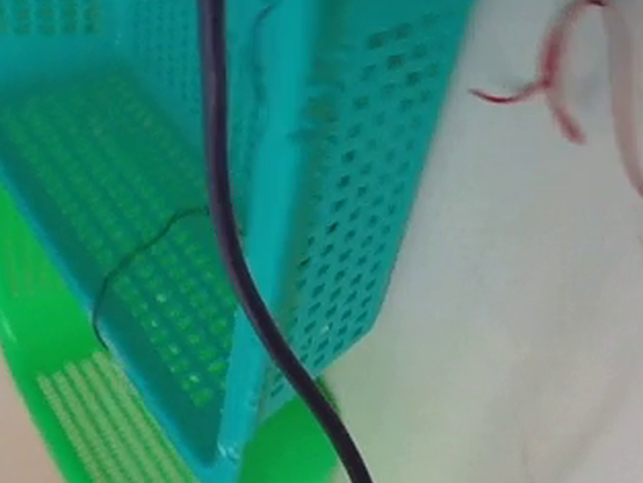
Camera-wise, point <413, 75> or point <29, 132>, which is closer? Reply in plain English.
I'd say point <413, 75>.

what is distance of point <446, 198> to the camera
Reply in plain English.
Depth: 0.333m.

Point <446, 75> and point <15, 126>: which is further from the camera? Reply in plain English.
Point <15, 126> is the more distant one.

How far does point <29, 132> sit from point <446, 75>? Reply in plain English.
The distance is about 0.307m.

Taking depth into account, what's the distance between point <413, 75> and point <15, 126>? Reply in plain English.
roughly 0.322m

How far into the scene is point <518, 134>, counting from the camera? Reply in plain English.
About 0.293m from the camera.

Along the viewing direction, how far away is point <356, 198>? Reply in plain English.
The camera is 0.294m from point <356, 198>.

